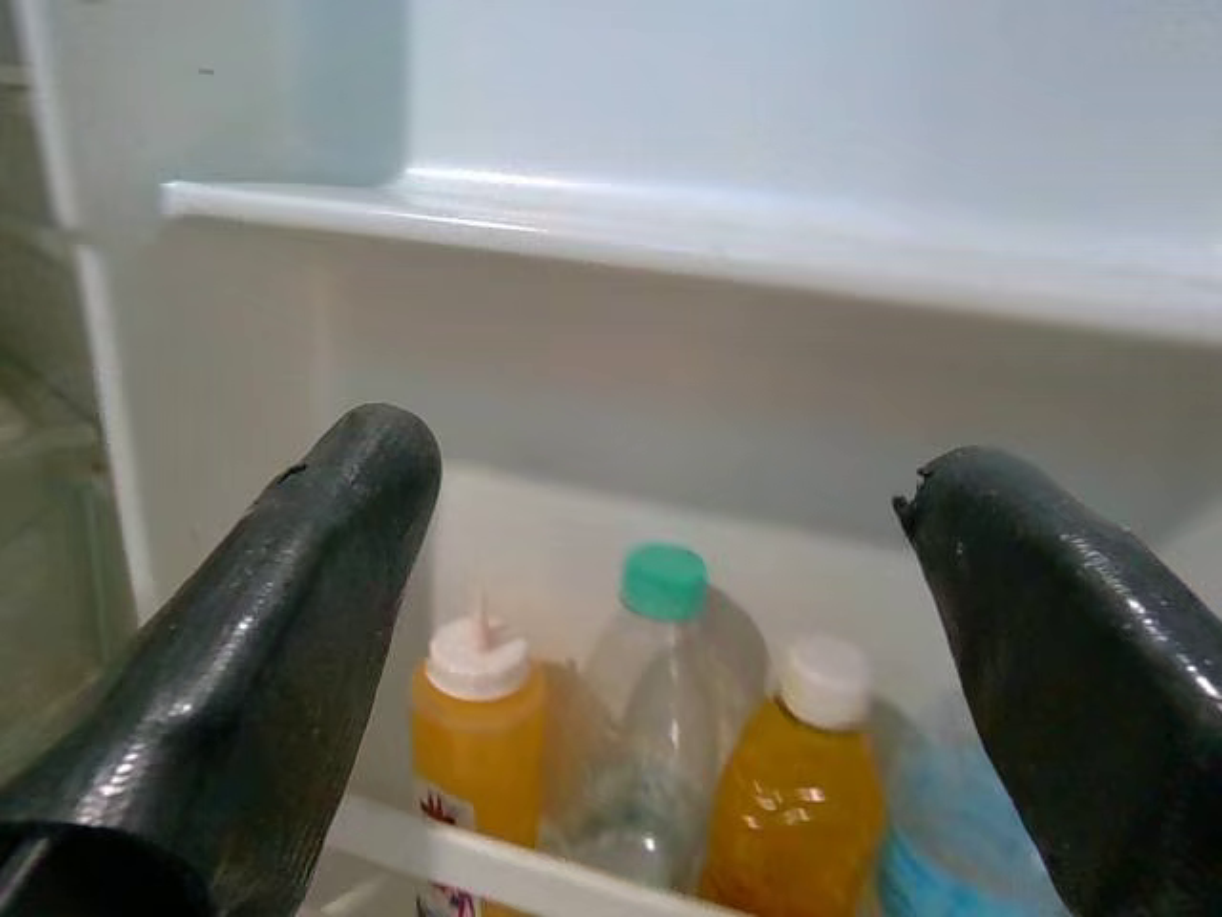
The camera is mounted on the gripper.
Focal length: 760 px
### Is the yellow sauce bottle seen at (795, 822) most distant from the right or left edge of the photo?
left

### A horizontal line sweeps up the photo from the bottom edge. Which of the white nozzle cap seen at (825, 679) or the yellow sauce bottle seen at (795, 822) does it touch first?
the yellow sauce bottle

